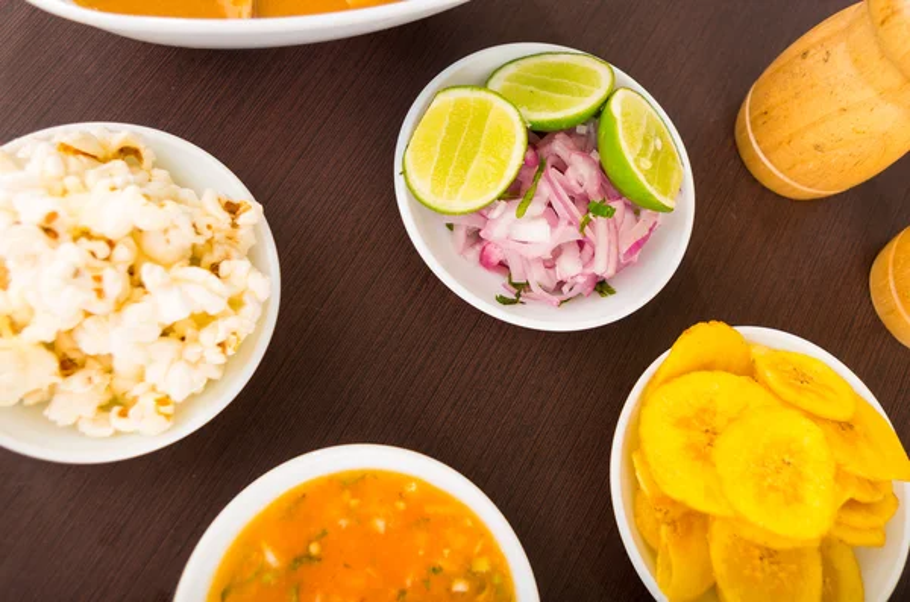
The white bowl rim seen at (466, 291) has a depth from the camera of 36.6 centimetres.
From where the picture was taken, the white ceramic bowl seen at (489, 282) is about 38.5 centimetres away.
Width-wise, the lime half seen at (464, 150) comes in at 4.9 centimetres.
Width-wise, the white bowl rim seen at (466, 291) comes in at 11.7 centimetres.
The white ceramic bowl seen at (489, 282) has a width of 11.7 centimetres.
